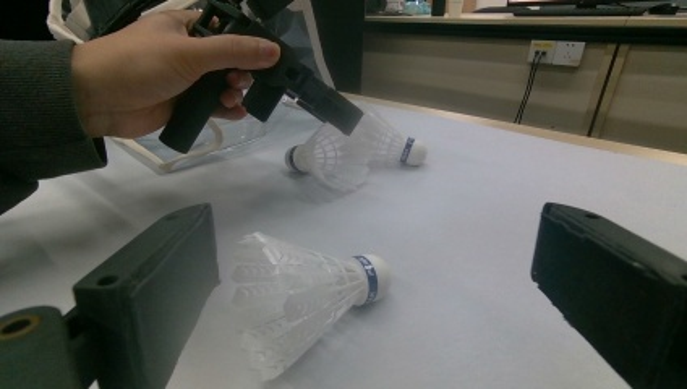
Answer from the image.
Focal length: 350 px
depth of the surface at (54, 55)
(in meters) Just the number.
0.199
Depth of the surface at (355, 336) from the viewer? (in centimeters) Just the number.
17.5
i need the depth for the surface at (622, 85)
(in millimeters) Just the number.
1278
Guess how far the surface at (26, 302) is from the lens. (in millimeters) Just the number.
203
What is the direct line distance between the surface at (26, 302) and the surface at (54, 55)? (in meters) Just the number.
0.143
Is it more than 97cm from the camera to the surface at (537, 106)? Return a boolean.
true
